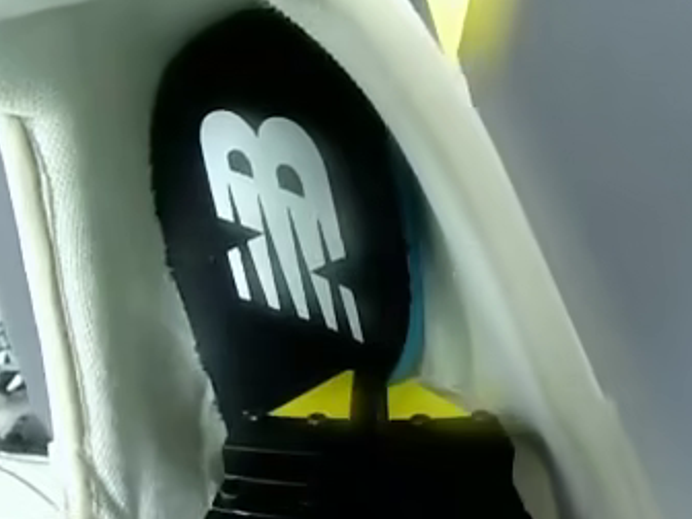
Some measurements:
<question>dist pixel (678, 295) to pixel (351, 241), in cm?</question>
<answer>10.8 cm</answer>
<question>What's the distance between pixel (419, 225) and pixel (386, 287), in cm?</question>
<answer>1.8 cm</answer>
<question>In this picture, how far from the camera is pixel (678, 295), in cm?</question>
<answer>11.1 cm</answer>
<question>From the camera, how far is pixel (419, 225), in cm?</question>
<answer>10.6 cm</answer>
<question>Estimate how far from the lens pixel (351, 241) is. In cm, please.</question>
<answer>11.2 cm</answer>
